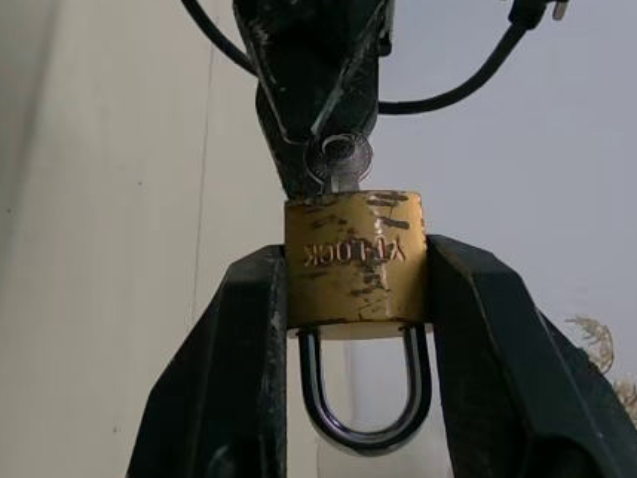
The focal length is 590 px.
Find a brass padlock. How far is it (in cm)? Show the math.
Pixel: (355, 260)
Endpoints: (353, 192), (363, 455)
Size in the image = √((363 - 353)² + (455 - 192)²) = 263 px
Physical size ≈ 4.1 cm
Distance from the camera = focal length × physical size / size in the image = 590 × 4.1 / 263 = 9.2 cm
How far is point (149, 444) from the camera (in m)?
0.063
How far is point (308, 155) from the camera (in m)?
0.109
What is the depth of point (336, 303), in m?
0.090
